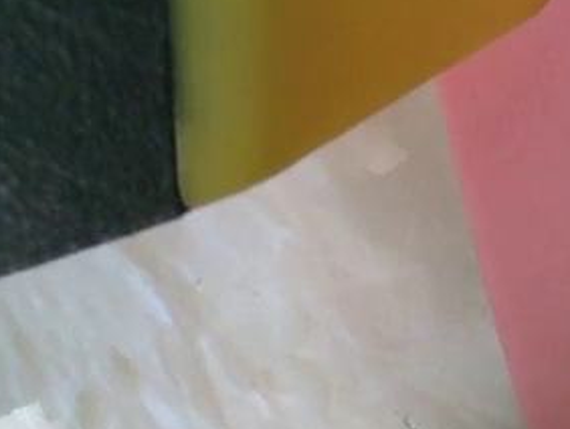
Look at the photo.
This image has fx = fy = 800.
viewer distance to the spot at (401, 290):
10 cm.
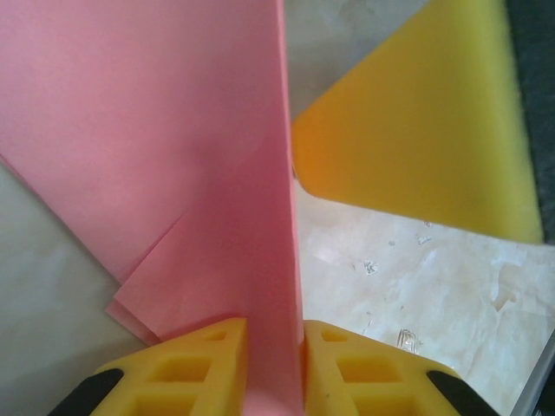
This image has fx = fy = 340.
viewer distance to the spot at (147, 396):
6 cm.
